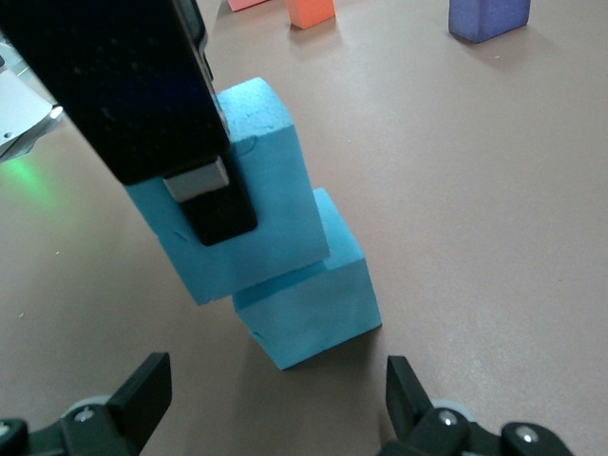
> Find a blue block. Give the pixel, then the depth in centimeters. Don't guess: give "none" if it isn't shown.
[277, 217], 13.7cm
> what depth is the spot at pixel [454, 264] at
[centimeters] Tell me briefly.
Roughly 22.2cm.
